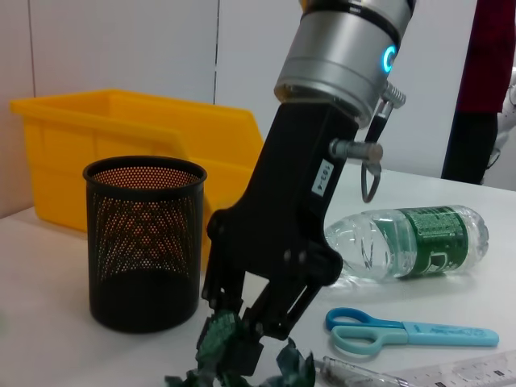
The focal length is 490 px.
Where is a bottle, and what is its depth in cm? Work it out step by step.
Location: (407, 242)
Edge pixels: (405, 209), (409, 276)
Apparent span = √((409 - 405)² + (276 - 209)²) = 67 px
Real span ≈ 5.6 cm
Depth = focal length × real span / apparent span = 490 × 5.6 / 67 = 41.0 cm
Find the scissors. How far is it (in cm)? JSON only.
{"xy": [382, 332], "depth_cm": 33.5}
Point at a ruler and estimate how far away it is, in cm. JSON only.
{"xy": [495, 370], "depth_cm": 31.3}
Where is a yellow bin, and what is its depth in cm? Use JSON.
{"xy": [74, 131], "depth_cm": 42.9}
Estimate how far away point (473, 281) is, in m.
0.44
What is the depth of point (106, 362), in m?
0.30
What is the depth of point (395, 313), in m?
0.38
